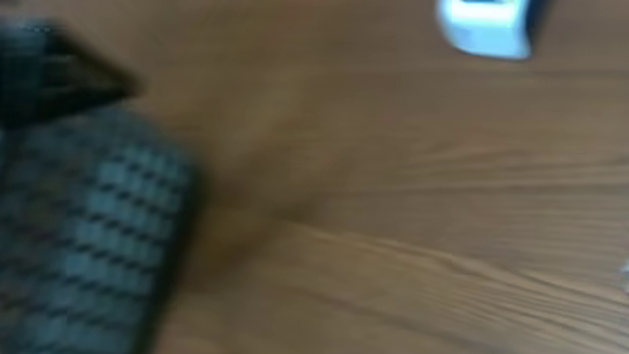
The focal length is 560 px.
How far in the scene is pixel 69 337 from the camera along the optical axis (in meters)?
0.637

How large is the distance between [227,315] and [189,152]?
28.7 cm

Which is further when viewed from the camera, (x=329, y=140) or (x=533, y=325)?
(x=329, y=140)

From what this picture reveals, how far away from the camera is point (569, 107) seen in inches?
20.60

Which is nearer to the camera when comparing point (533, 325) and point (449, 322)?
point (533, 325)

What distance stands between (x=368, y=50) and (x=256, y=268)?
1.024 feet

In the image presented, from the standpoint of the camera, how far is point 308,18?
2.746 feet

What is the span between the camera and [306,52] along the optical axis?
80.5 centimetres

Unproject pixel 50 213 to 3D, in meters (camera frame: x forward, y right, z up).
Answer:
(0.616, -0.269, -0.039)

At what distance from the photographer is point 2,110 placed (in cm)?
40.5

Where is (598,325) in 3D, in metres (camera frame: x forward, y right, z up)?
(0.426, 0.233, -0.122)

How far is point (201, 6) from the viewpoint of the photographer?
104.2 centimetres

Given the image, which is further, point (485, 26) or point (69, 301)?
point (69, 301)

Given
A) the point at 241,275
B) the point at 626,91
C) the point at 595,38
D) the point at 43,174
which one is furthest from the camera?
the point at 241,275

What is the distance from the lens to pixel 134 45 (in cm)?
108.0

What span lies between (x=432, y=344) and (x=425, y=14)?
1.345 feet

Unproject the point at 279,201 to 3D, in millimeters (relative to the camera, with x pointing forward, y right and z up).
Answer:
(710, -41, -32)

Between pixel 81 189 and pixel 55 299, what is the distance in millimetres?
119

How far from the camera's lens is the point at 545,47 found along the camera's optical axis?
0.569 meters

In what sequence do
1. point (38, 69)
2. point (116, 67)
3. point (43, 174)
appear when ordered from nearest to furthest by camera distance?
point (38, 69)
point (116, 67)
point (43, 174)

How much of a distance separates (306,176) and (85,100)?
0.323 m

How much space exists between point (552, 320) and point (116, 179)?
50.2cm

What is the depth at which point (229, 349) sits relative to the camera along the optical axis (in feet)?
2.154
